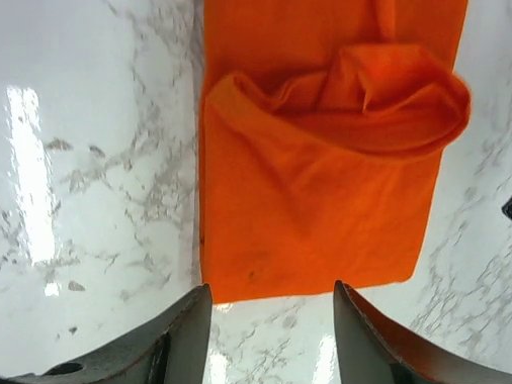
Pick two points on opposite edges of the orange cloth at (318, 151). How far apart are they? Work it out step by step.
Physical size ≈ 15.3 cm
Edges: (200, 151), (440, 151)
Size in pixels = 440 - 200 = 240 px
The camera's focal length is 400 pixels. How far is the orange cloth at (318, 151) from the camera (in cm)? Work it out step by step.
Distance from the camera = focal length * physical size / size in pixels = 400 * 15.3 / 240 = 25.5 cm
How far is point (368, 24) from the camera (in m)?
0.239
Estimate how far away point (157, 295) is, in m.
0.281
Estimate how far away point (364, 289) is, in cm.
35.0
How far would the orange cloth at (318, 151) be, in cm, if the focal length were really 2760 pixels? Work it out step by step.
Distance from the camera = focal length * physical size / size in pixels = 2760 * 15.3 / 240 = 175.9 cm
